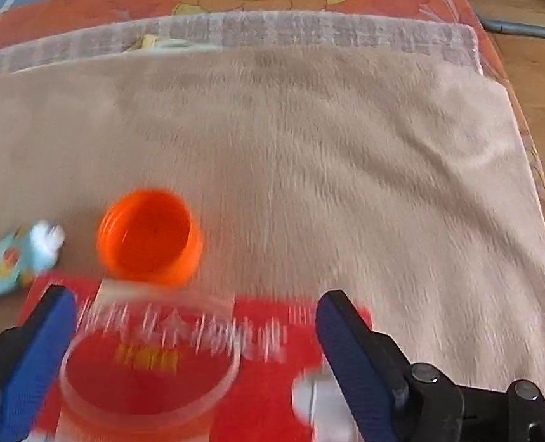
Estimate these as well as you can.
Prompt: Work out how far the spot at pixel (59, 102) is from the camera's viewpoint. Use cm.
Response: 23.7

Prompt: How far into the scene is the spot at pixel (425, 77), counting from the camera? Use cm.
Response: 21.9

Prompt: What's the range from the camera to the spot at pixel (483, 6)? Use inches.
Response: 29.5

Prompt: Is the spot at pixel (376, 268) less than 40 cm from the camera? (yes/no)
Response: Yes

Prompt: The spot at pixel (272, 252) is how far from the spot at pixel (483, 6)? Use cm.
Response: 94.0

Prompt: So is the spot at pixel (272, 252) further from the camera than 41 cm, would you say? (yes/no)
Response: No

